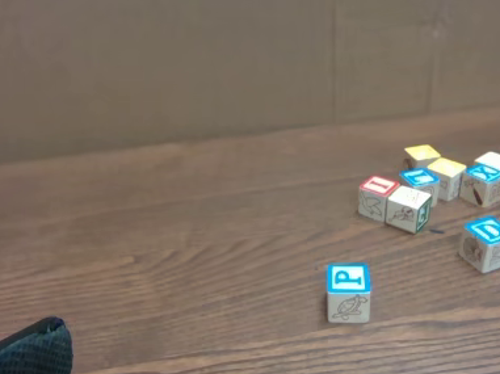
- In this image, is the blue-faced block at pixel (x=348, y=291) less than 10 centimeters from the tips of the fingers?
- no
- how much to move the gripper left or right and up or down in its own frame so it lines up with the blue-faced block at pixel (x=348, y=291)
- right 4.2 centimeters, down 11.9 centimeters
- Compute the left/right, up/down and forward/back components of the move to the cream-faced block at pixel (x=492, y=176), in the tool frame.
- right 19.9 centimeters, down 9.5 centimeters, forward 30.8 centimeters
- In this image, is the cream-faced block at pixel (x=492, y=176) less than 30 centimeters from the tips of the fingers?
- no
